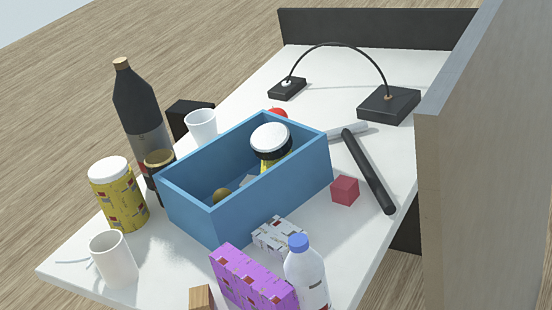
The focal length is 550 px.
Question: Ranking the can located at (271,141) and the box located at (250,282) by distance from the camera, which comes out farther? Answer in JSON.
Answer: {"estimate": "can"}

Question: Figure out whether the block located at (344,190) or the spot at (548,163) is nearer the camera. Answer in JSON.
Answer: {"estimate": "block located at (344,190)"}

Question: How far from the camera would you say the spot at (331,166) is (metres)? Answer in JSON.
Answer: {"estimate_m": 1.15}

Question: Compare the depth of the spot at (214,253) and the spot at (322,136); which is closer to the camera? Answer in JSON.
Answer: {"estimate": "spot at (214,253)"}

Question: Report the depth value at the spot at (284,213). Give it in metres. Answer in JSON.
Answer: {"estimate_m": 1.10}

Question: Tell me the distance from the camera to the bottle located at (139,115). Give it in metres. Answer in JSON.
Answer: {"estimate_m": 1.16}

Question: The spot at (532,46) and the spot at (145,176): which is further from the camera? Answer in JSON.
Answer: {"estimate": "spot at (145,176)"}

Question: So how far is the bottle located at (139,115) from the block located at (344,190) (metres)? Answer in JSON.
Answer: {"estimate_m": 0.46}

